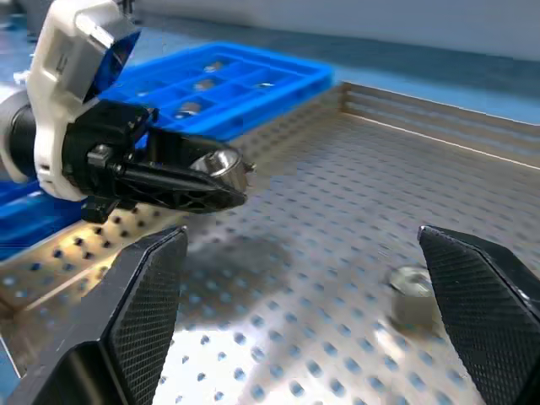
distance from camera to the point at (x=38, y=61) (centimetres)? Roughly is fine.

16 centimetres

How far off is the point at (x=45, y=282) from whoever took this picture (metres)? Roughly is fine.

0.22 metres

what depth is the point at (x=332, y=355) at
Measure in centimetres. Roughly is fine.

19 centimetres

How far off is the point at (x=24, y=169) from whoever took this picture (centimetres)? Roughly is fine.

21 centimetres

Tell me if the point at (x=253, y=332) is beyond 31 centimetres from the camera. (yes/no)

no

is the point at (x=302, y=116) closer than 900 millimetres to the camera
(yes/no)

yes

